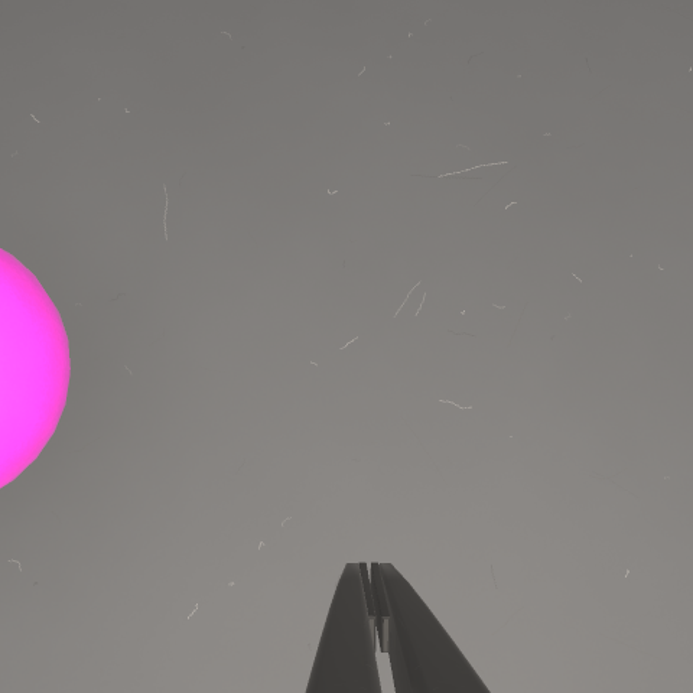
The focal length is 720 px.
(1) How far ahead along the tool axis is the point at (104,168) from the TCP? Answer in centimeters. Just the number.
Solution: 9.5
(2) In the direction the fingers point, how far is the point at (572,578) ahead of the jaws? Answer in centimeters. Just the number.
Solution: 5.9
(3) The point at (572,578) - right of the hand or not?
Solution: yes
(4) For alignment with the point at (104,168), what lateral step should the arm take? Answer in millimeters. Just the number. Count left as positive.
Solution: +75
